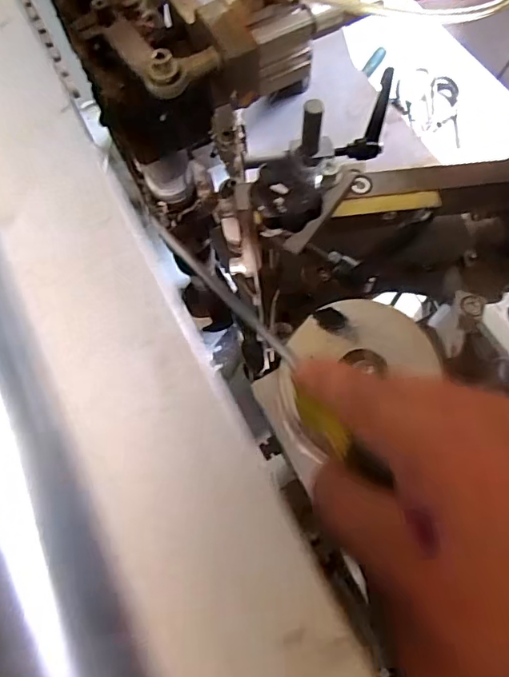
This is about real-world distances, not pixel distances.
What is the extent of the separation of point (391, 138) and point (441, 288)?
0.493 ft

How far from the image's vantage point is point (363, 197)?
0.306m

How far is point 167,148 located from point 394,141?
0.210 meters

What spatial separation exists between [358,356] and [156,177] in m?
0.219

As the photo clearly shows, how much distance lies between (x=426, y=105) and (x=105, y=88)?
2.185 feet

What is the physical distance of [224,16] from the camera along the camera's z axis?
0.249 m

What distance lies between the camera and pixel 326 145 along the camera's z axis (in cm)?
38.8

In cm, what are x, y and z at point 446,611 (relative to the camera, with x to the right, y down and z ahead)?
(4.3, 5.9, 12.9)

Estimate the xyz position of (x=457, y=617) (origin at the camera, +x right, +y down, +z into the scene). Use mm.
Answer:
(45, 59, 128)

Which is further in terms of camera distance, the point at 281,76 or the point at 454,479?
the point at 281,76

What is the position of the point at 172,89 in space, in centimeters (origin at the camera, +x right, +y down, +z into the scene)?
(-4.6, -14.0, 26.1)

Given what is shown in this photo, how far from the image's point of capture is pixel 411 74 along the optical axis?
2.580 feet

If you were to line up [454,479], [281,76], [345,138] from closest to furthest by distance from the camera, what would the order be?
[454,479] → [281,76] → [345,138]

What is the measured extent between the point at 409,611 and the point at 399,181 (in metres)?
0.245

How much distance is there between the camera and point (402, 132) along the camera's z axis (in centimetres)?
42.6

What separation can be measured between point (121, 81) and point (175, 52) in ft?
0.129

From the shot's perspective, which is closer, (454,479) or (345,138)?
(454,479)

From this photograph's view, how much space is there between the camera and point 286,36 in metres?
0.249

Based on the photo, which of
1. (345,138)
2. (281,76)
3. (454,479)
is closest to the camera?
(454,479)

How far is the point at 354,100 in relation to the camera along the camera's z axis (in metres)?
0.435

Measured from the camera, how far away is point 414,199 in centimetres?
30.3

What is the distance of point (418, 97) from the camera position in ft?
2.586
